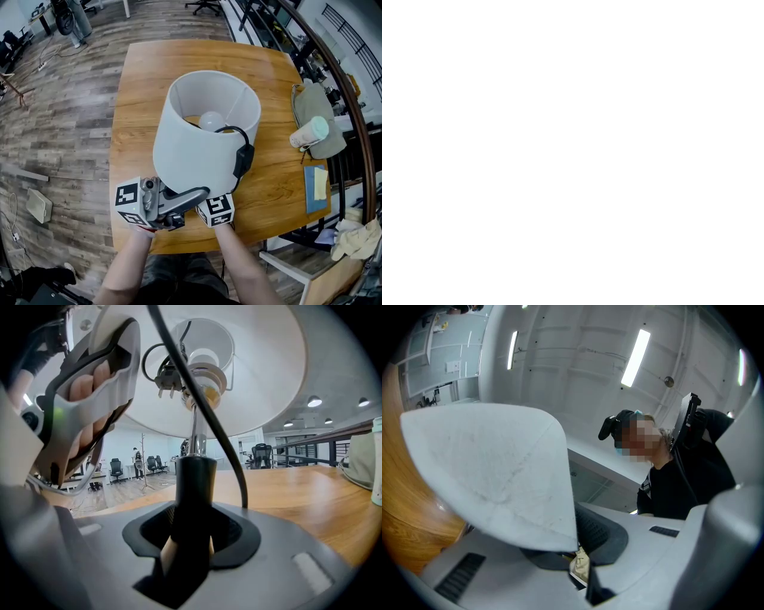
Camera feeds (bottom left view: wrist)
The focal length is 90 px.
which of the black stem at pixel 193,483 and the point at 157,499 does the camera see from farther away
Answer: That's the point at 157,499.
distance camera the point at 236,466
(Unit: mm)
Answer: About 80 mm.
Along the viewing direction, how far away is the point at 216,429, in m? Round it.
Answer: Around 0.07 m.
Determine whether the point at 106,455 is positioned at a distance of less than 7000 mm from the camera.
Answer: yes
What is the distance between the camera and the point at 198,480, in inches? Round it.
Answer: Somewhere near 3 in.
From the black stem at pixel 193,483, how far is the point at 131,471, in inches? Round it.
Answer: 192 in or so.
